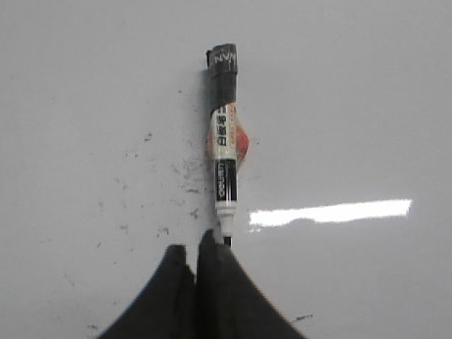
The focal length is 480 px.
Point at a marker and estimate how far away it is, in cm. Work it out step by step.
Location: (222, 56)
Endpoints: (208, 145), (236, 144)
Apparent size = sqrt((236 - 208)^2 + (145 - 144)^2) = 28 px
Physical size ≈ 1.9 cm
Distance from the camera = focal length * physical size / apparent size = 480 * 1.9 / 28 = 32.6 cm
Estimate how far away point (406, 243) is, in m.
0.332
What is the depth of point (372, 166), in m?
0.341
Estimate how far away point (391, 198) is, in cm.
33.7
